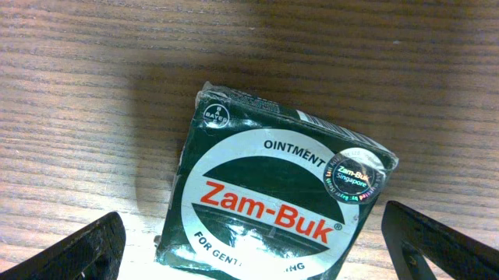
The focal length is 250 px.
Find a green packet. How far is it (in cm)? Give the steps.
Pixel: (283, 175)
Opposite edges: (178, 171), (364, 222)
Size in the image = sqrt((364 - 178)^2 + (222 - 171)^2) = 193 px
Physical size: about 6.5 cm
Distance = focal length * physical size / size in the image = 250 * 6.5 / 193 = 8.4 cm
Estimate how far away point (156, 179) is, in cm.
10.7
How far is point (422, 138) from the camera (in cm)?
9.8
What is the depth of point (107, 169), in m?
0.11
